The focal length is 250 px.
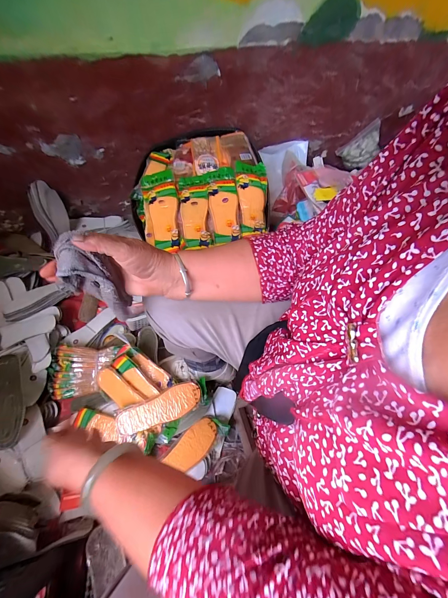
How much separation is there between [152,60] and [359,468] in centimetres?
101.8

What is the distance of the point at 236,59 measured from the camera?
0.740m

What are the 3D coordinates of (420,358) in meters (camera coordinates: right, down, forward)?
(0.123, 0.037, 0.153)

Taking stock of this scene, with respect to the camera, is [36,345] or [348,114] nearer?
[36,345]

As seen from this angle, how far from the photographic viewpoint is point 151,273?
309 mm

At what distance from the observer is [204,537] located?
0.200 meters

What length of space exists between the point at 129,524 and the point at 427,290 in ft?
1.021

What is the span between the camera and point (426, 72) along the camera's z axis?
1025 mm

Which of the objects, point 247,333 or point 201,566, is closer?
point 201,566

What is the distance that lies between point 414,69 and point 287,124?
57.4 cm

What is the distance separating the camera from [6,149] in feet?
2.472

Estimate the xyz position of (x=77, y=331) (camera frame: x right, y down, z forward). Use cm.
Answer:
(-45.8, 10.0, 77.9)

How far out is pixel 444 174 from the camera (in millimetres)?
156

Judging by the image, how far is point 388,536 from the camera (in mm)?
131

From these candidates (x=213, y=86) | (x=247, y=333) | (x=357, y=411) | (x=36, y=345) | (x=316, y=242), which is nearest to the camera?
(x=357, y=411)

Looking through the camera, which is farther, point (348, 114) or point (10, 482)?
point (348, 114)

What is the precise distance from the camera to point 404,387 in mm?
143

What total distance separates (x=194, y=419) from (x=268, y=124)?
42.76 inches

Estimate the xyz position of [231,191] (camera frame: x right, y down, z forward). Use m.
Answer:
(0.021, -0.281, 0.639)

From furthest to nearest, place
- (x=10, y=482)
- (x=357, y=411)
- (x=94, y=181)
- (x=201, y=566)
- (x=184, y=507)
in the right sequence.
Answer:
(x=94, y=181) → (x=10, y=482) → (x=184, y=507) → (x=201, y=566) → (x=357, y=411)

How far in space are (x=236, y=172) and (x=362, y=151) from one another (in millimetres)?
920

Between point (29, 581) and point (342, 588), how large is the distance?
2.039 ft

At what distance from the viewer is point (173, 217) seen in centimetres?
62.5
